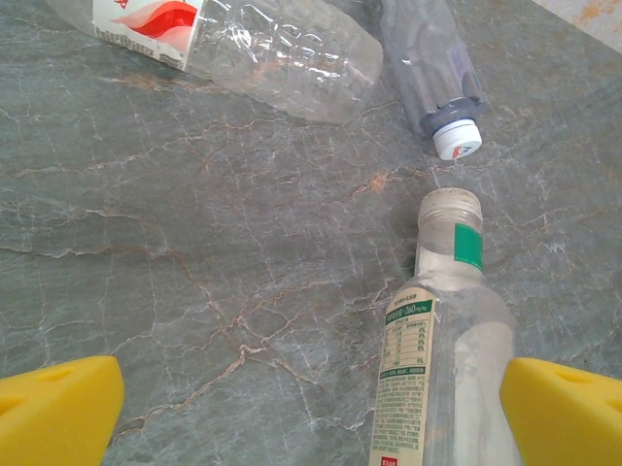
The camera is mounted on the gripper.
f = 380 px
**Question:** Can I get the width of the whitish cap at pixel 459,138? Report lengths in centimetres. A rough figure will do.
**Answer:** 3 cm

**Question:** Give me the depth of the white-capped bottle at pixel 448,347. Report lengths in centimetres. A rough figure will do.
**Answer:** I'd say 19 cm.

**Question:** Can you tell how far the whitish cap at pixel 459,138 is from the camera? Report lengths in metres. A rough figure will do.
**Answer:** About 0.28 m.

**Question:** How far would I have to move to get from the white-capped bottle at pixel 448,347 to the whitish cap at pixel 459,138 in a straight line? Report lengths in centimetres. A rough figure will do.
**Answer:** Best guess: 16 cm.

